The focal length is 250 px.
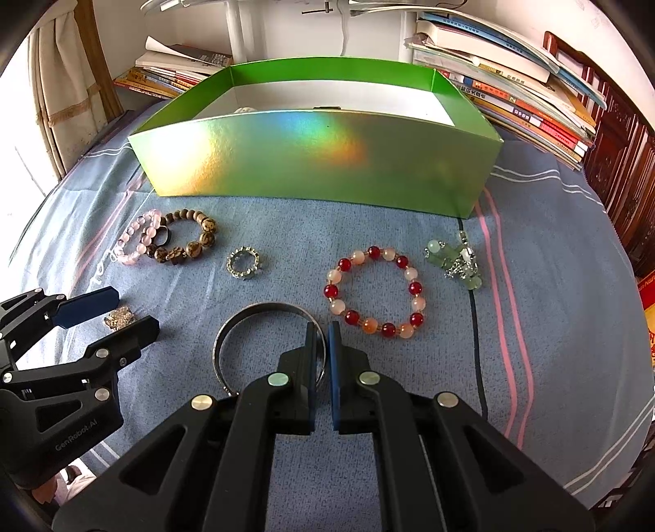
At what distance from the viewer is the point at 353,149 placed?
140mm

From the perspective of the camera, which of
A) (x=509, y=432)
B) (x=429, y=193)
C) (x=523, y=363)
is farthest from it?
(x=429, y=193)

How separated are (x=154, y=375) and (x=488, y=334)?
0.202 m

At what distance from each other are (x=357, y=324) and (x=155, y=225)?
6.52 inches

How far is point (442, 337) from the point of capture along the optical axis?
0.126m

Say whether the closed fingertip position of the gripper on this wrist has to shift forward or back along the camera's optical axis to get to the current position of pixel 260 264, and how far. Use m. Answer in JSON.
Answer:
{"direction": "forward", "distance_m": 0.027}

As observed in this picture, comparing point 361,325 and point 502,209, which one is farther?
point 502,209

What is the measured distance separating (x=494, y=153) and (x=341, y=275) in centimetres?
12.5

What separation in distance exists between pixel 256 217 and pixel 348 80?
0.745ft

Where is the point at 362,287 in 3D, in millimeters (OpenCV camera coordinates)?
(22, 12, 145)

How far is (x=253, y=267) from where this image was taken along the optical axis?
150mm

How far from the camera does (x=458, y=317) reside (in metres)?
0.131

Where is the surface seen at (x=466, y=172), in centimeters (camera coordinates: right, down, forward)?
(9.2, -6.0, 13.6)

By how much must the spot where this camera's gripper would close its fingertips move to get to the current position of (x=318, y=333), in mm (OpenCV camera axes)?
(-4, -1, 1)

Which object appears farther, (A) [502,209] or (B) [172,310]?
(A) [502,209]

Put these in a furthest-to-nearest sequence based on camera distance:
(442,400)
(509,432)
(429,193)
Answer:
(429,193), (509,432), (442,400)

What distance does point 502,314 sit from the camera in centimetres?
12.9

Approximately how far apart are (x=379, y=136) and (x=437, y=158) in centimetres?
3.9

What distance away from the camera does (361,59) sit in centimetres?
22.7

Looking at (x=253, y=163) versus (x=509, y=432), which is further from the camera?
(x=253, y=163)

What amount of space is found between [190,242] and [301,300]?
0.089 meters

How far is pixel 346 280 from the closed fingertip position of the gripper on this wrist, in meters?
0.035

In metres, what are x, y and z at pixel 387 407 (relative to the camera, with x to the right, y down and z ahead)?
(0.018, 0.041, 0.063)

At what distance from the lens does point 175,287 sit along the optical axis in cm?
14.9

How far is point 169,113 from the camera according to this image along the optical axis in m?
0.178

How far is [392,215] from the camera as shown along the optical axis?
0.175m

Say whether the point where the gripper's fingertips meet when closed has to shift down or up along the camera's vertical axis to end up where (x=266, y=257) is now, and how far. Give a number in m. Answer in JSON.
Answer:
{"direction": "up", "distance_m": 0.042}
